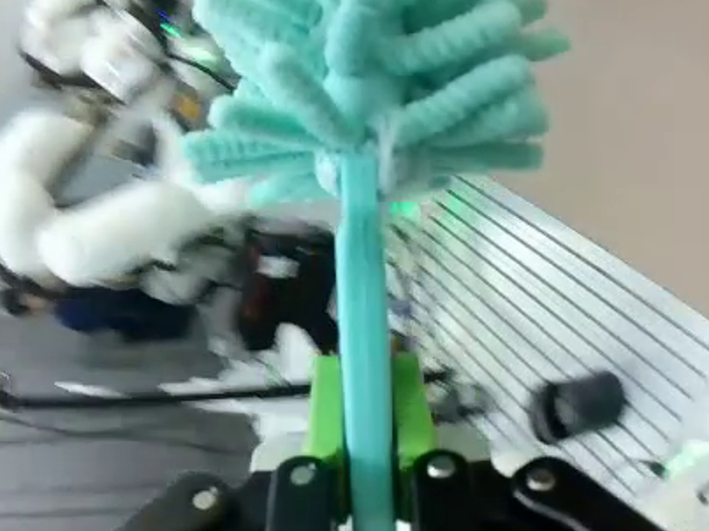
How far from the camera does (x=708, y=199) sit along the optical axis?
1.584 feet

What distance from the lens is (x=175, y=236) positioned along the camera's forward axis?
3.083 ft

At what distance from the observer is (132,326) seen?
2819 millimetres

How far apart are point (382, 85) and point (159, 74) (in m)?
1.05

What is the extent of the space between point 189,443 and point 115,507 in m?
0.67

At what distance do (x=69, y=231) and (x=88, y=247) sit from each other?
40 millimetres

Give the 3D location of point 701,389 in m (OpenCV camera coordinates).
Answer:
(0.374, 0.139, 0.612)

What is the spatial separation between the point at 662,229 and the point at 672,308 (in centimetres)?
17.3

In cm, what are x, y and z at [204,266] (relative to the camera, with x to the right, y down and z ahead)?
(-64.1, 0.7, 268.2)

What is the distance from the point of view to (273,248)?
241.9 cm

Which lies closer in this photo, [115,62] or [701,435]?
[701,435]

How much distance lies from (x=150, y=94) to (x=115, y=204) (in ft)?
0.91

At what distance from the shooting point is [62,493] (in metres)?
2.82

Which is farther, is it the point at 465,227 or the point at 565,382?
the point at 465,227

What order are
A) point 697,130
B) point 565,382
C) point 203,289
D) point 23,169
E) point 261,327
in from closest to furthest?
1. point 697,130
2. point 565,382
3. point 23,169
4. point 261,327
5. point 203,289

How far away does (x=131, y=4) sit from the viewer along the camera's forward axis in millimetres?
988

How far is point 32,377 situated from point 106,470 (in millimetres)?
888

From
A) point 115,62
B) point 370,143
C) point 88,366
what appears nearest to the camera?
point 370,143

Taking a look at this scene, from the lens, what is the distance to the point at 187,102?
2356 mm

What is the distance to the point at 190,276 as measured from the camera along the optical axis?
8.617 ft

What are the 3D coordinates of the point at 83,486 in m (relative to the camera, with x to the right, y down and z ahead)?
(-1.369, 1.141, 2.917)

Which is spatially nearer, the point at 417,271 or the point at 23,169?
the point at 23,169

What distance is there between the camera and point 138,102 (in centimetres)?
105.4
